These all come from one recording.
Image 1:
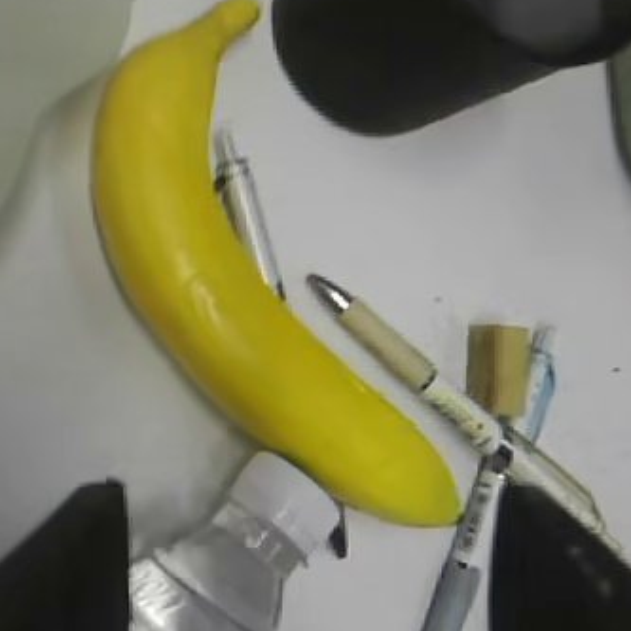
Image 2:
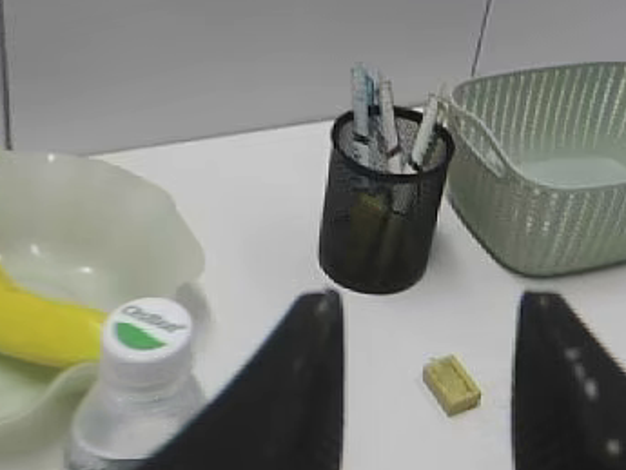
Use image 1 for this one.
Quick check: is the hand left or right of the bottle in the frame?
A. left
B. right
B. right
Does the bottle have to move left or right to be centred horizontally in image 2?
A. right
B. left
A. right
